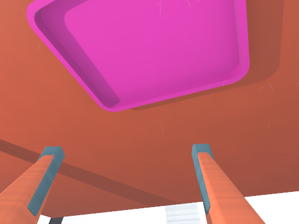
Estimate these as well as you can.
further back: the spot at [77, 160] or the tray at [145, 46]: the spot at [77, 160]
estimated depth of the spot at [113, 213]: 29.1 in
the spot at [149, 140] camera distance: 12.0 in
